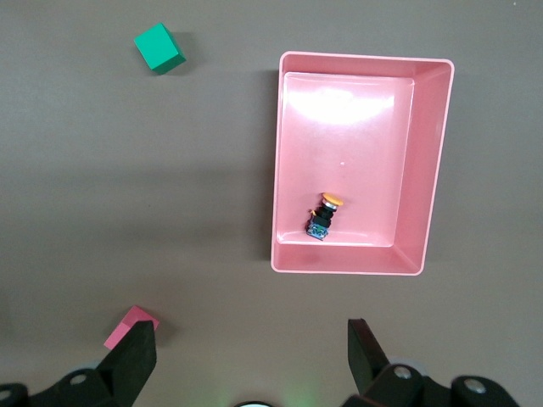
Input: What's the distance from my viewpoint to the surface at x=276, y=181 in cm?
Output: 48.2
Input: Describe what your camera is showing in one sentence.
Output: My camera looks down at a grey surface where a small toy figure lies inside a pink bin, with a green block and a pink block outside it and my black gripper fingers at the bottom edge.
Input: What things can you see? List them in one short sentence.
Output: I can see a pink bin, a small toy figure, a green block, a pink block and my gripper's black fingers.
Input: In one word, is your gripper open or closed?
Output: Open
Input: Estimate how far from the lens the bin at x=433, y=169 is. (Unit: cm)
Output: 49.3
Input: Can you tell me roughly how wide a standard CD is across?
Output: About 12 centimetres
Input: Give me the depth of the spot at x=324, y=215. (Unit: cm)
Output: 57.0
Input: Range to the surface at x=293, y=303 in cm?
Output: 63.8
